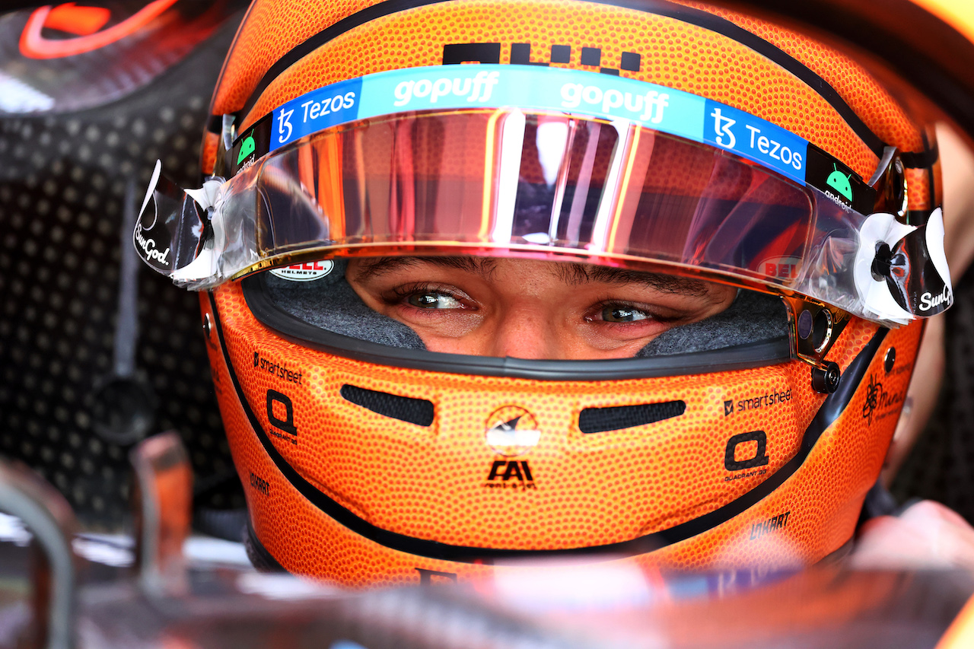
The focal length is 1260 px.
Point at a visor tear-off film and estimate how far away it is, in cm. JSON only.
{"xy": [566, 163], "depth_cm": 40.9}
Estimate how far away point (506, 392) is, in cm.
42.1
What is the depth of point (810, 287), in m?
0.439
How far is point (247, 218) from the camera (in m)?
0.467
